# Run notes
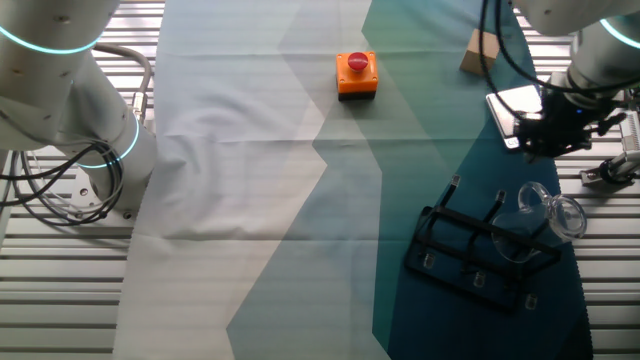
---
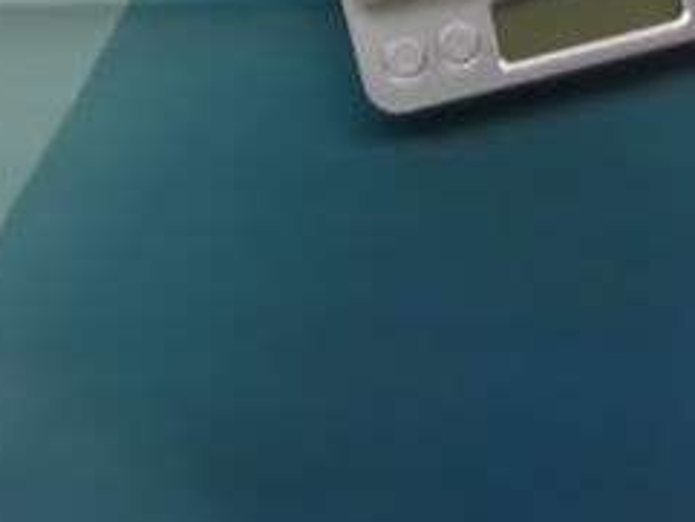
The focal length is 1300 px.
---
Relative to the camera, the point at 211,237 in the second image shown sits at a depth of 0.314m.
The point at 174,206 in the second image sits 0.312m from the camera.
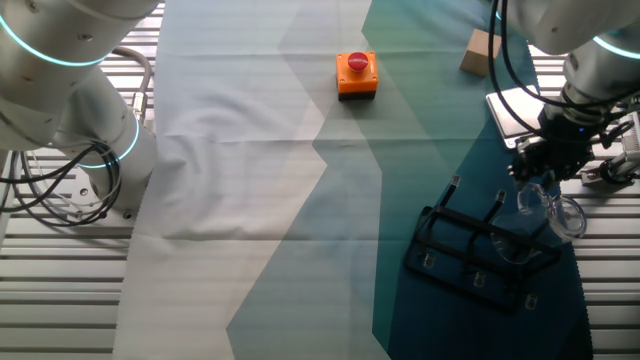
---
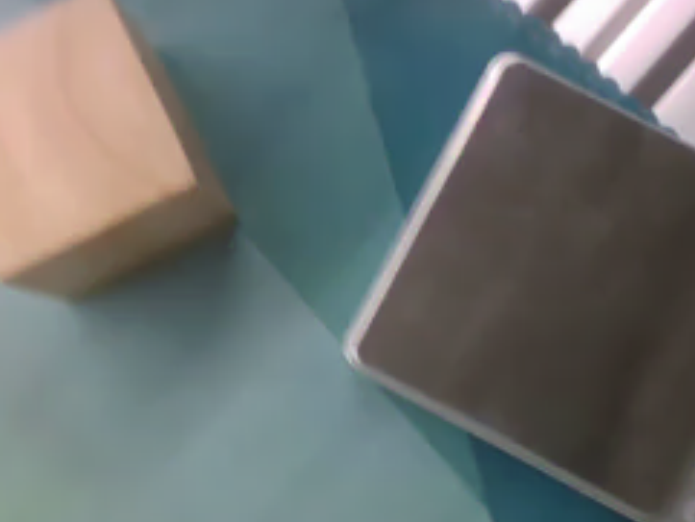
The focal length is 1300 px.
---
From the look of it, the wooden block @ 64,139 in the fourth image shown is 0.345m from the camera.
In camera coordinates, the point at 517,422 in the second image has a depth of 0.322m.
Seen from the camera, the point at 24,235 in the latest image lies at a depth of 0.343m.
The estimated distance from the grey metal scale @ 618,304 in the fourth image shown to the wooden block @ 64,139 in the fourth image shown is 0.160m.
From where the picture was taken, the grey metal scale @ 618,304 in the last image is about 0.371m away.
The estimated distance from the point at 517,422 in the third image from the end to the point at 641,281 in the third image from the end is 0.047m.
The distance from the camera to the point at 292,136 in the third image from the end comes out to 0.309m.
